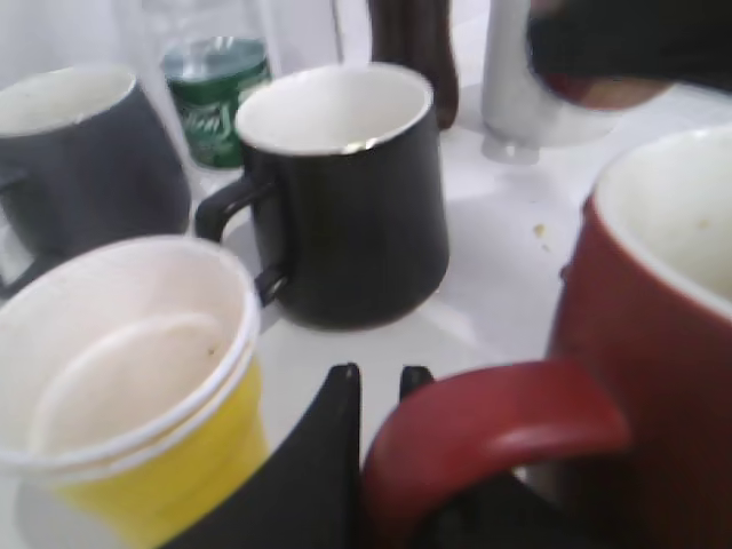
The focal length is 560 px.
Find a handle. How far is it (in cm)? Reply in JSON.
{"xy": [492, 424], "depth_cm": 6.9}
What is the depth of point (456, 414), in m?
0.071
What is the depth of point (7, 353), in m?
0.149
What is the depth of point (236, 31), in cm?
27.4
